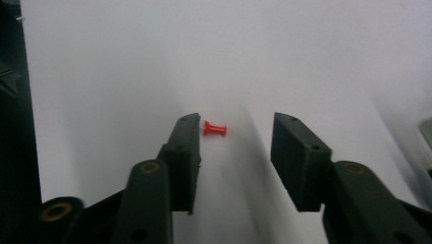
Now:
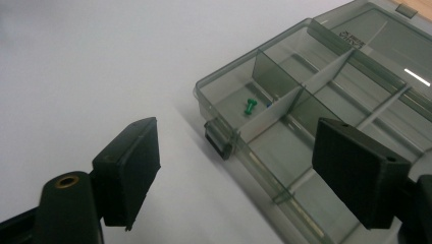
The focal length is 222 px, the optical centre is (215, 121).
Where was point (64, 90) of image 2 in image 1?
[211, 30]
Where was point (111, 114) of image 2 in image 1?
[275, 86]
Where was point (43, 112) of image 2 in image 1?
[182, 56]
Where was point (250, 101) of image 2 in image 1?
out of view
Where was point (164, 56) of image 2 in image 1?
[363, 10]
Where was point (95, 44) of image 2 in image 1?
out of view
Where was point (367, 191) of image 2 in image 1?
on the gripper
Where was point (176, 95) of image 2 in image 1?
[376, 82]
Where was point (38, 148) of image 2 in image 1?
[174, 108]
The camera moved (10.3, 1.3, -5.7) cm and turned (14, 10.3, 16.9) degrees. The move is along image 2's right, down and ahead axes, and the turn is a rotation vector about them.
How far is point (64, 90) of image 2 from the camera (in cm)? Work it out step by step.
Same point in image 1: (211, 30)
Lens distortion: small
Without the rotation = (211, 30) rotated by (-14, -10.3, -16.9) degrees = (155, 97)
Shift in x = 155 − 64 = 91 px
Pixels from centre = 155 − 215 = -60 px
Depth = (focal length × move right − pixels from centre × move ahead) / shift = (222 × 10.3 − (-60) × (-5.7)) / 91 = (2286.6 − 342) / 91 = 1944.6 / 91 = 21.4 cm
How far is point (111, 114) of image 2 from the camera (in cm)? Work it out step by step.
Same point in image 1: (275, 86)
Lens distortion: small
Without the rotation = (275, 86) rotated by (-14, -10.3, -16.9) degrees = (229, 131)
Shift in x = 229 − 111 = 118 px
Pixels from centre = 229 − 215 = 14 px
Depth = (focal length × move right − pixels from centre × move ahead) / shift = (222 × 10.3 − 14 × (-5.7)) / 118 = (2286.6 − (-79.8)) / 118 = 2366.4 / 118 = 20.1 cm
